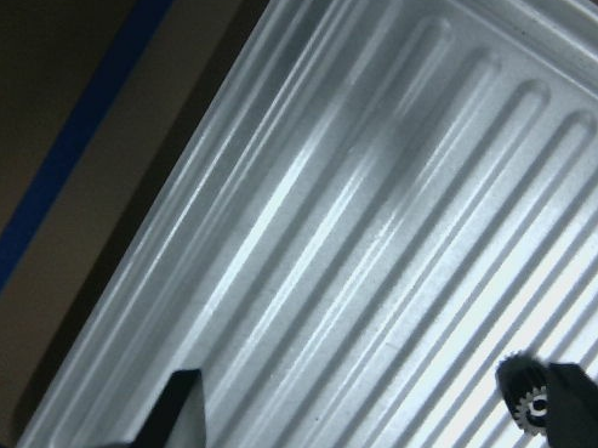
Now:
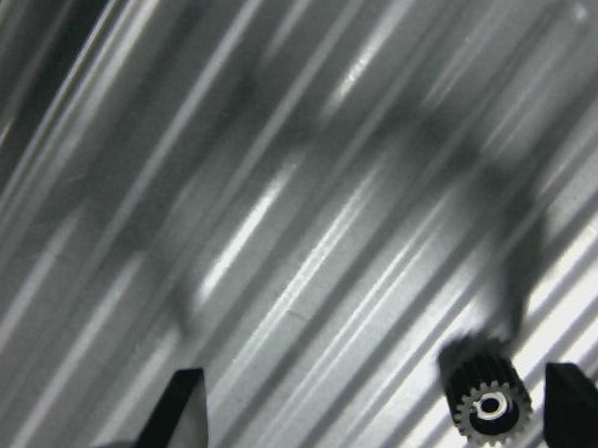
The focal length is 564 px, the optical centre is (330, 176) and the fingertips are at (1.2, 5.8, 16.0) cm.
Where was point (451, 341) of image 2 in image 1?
[507, 358]
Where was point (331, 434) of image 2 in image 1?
[418, 434]
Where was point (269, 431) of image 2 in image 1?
[370, 436]
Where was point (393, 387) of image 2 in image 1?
[464, 396]
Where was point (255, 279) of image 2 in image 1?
[360, 319]
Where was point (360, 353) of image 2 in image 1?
[438, 372]
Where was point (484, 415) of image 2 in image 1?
[535, 413]
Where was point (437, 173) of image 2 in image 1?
[492, 238]
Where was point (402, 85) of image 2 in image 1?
[464, 175]
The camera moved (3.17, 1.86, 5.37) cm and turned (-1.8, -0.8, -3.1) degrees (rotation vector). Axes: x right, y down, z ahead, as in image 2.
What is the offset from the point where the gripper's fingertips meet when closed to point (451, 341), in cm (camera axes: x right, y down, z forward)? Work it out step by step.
Match in image 1: (507, 358)
Lens distortion: small
Without the rotation = (507, 358) rotated by (1.8, 0.8, 3.1) degrees = (504, 349)
Parallax in x = 504 − 451 = 53 px
Pixels from centre = 504 − 330 = 174 px
Depth = (focal length × move right − pixels from centre × move ahead) ÷ parallax = (564 × 3.17 − 174 × 5.37) ÷ 53 = (1787.88 − 934.38) ÷ 53 = 853.5 ÷ 53 = 16.1 cm
Right of the camera = (x − centre x) × depth ÷ focal length = (451 − 330) × 16.1 ÷ 564 = 3.5 cm
Down from the camera = (y − centre y) × depth ÷ focal length = (341 − 176) × 16.1 ÷ 564 = 4.7 cm
From the fingertips = (right, down, depth) − fingertips = (3.5, 4.7, 16.1) − (1.2, 5.8, 16.0) = (2.3, -1.1, 0.1) cm
If I closed now, would that point be between the fingertips? maybe
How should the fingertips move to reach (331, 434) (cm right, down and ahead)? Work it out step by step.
Match in image 1: (418, 434)
Lens distortion: small
Without the rotation = (418, 434) rotated by (1.8, 0.8, 3.1) degrees = (411, 418)
Parallax in x = 411 − 331 = 80 px
Pixels from centre = 411 − 330 = 81 px
Depth = (focal length × move right − pixels from centre × move ahead) ÷ parallax = (564 × 3.17 − 81 × 5.37) ÷ 80 = (1787.88 − 434.97) ÷ 80 = 1352.91 ÷ 80 = 16.9 cm
Right of the camera = (x − centre x) × depth ÷ focal length = (331 − 330) × 16.9 ÷ 564 = 0.0 cm
Down from the camera = (y − centre y) × depth ÷ focal length = (434 − 176) × 16.9 ÷ 564 = 7.7 cm
From the fingertips = (right, down, depth) − fingertips = (0.0, 7.7, 16.9) − (1.2, 5.8, 16.0) = (-1.2, 1.9, 0.9) cm
If I closed now, would that point be between the fingertips? no
